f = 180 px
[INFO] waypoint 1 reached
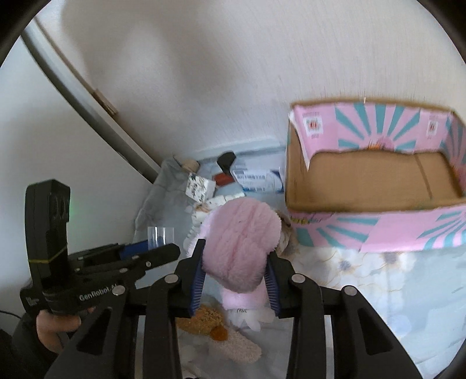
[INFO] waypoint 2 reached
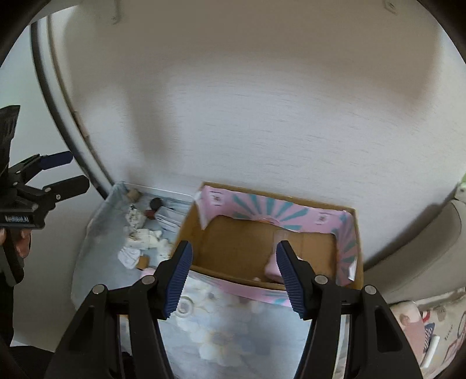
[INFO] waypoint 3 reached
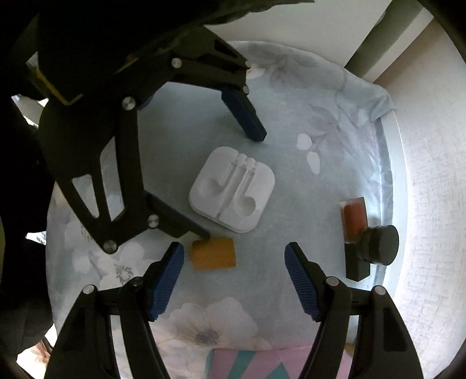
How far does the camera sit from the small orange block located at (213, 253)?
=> About 12.1 centimetres
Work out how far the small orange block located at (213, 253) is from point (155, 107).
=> About 14.6 centimetres
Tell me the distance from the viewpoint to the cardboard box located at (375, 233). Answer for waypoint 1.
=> About 13.7 centimetres
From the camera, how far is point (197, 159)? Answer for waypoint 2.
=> About 32.9 centimetres
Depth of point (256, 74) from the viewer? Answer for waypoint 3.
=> About 16.2 centimetres
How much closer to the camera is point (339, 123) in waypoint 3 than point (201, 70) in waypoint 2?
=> 4.7 centimetres
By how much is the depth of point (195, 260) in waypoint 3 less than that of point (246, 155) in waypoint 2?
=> 16.9 centimetres
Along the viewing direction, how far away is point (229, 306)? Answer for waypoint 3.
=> About 12.6 centimetres
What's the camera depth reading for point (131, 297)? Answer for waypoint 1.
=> About 6.1 centimetres
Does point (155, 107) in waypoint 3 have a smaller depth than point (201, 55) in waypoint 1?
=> Yes
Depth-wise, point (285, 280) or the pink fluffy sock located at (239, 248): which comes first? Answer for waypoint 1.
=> Point (285, 280)
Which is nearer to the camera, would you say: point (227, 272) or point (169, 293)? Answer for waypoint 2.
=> Point (169, 293)
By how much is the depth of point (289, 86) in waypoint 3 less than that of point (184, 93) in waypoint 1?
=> 12.0 centimetres
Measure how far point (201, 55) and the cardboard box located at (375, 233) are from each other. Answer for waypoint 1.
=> About 32.2 centimetres
